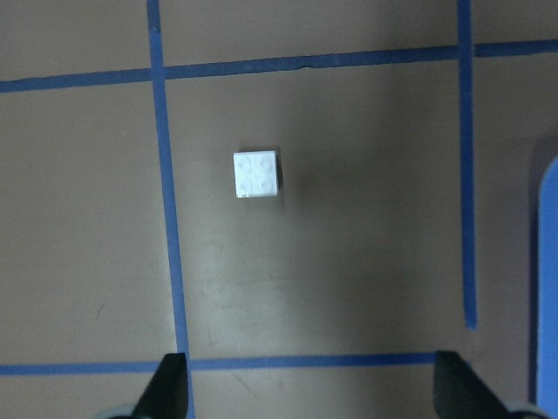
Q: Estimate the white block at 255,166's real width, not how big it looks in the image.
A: About 1.3 in.
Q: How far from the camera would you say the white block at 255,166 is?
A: About 12.6 in.
